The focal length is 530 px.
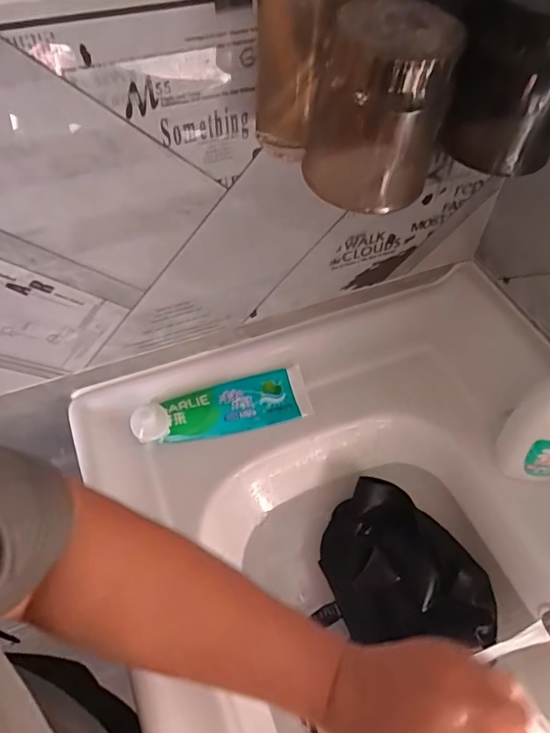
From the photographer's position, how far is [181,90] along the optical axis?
0.349m

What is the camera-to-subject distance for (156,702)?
16.10 inches

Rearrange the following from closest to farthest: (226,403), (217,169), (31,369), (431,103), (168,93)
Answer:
(431,103) → (168,93) → (217,169) → (31,369) → (226,403)

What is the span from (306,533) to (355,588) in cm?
6.9

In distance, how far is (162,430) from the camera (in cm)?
50.3

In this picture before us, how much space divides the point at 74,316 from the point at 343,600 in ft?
1.161

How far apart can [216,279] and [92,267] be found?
11.0 cm

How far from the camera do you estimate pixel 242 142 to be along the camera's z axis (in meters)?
0.395

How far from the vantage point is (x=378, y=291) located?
607mm

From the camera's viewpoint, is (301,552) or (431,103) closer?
(431,103)

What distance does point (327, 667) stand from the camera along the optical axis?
0.328 m

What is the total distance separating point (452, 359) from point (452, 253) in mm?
119

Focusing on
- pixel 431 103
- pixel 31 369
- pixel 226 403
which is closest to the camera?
pixel 431 103

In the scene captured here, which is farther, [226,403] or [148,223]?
[226,403]

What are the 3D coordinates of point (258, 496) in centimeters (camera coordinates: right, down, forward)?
(-1.7, 13.1, 53.0)

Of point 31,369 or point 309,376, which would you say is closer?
point 31,369

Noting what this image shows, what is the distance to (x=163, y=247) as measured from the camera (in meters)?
0.438

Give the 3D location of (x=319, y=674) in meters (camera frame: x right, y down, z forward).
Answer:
(0.028, 0.191, 0.324)

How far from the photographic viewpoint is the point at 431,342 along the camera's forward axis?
2.000 ft

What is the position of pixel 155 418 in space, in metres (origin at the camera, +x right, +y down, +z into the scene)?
(-0.111, 0.048, 0.493)

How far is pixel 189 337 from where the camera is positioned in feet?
1.750

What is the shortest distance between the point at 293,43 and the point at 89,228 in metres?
0.192

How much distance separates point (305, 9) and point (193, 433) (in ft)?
1.191
